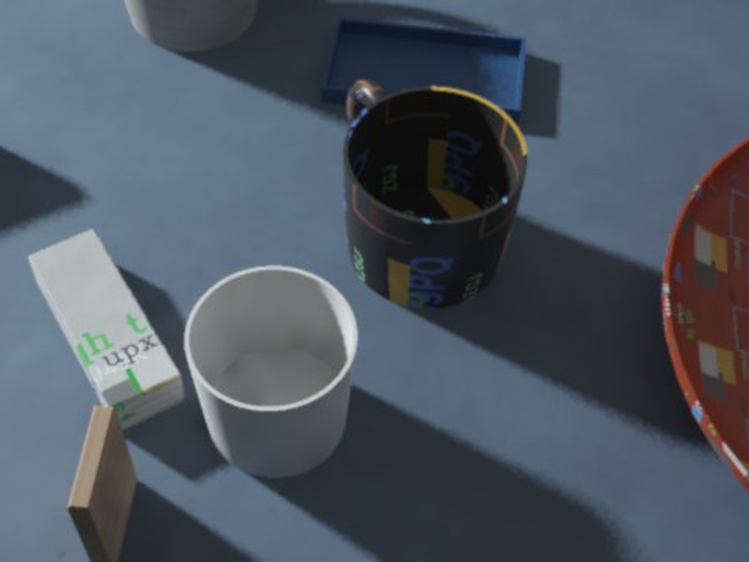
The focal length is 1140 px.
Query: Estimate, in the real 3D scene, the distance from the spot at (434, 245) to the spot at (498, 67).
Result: 158 millimeters
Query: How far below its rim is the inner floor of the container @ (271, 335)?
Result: 49 millimeters
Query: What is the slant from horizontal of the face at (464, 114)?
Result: 89 deg
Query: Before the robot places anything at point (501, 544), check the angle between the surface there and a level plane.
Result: 0 deg
